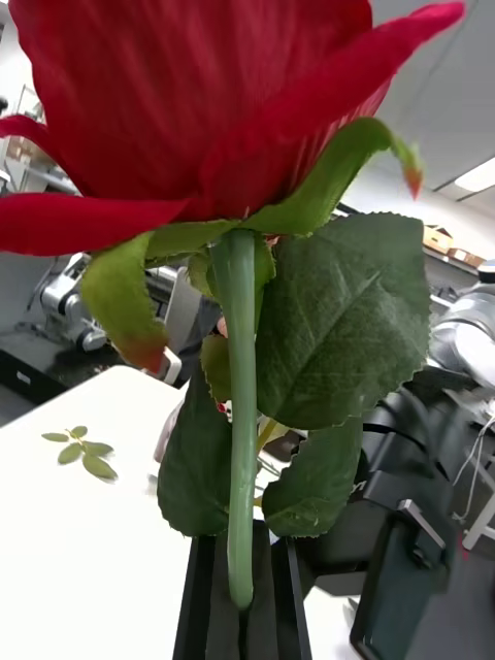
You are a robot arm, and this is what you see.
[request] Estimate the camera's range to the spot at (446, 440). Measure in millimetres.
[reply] Roughly 270 millimetres.
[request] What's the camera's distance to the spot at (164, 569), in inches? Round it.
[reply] 22 inches or so.
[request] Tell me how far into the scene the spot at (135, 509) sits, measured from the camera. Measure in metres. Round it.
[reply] Somewhere near 0.63 metres.
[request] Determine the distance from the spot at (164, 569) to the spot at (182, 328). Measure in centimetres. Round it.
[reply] Close to 107 centimetres.
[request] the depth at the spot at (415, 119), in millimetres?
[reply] I'd estimate 4186 millimetres.
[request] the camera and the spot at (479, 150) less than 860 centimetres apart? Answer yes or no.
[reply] Yes
